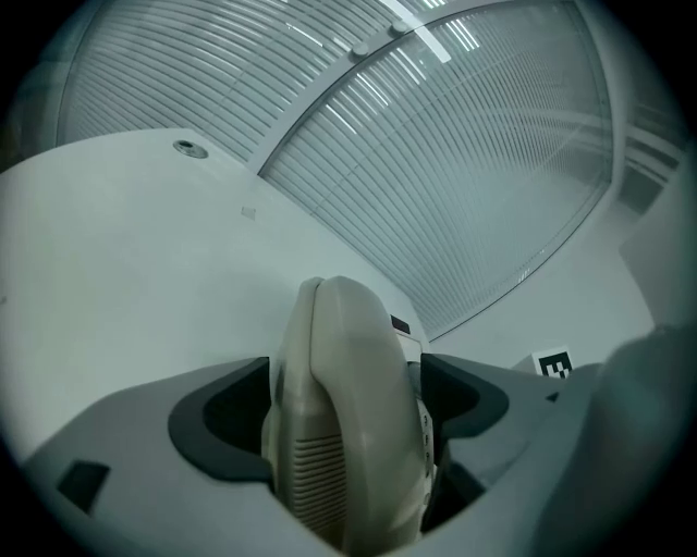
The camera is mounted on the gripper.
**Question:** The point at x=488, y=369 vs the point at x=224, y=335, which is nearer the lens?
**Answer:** The point at x=488, y=369

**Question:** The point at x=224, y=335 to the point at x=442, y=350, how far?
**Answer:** Approximately 99.1 cm

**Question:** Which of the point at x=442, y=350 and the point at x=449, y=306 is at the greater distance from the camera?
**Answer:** The point at x=442, y=350

